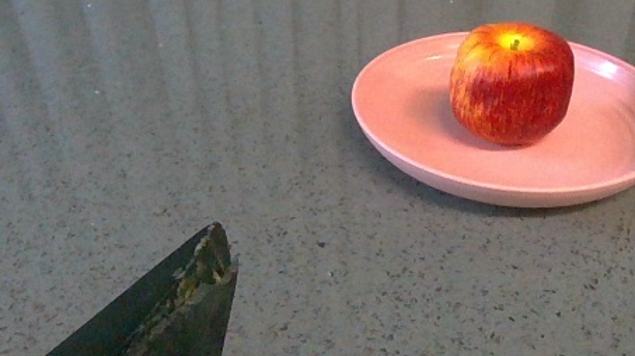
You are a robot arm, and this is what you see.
how far the apple from gripper fingers
A rough figure will do. Reply in plain English.
About 20 cm straight-line.
What's the lateral misalignment of the plate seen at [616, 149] relative to the jaws? A rough figure will do. Reply in plain English.
I'd say 12 cm right.
How far must the end effector move forward until its tips are level with the plate? A rough figure will do. Reply in plain English.
Something like 20 cm.
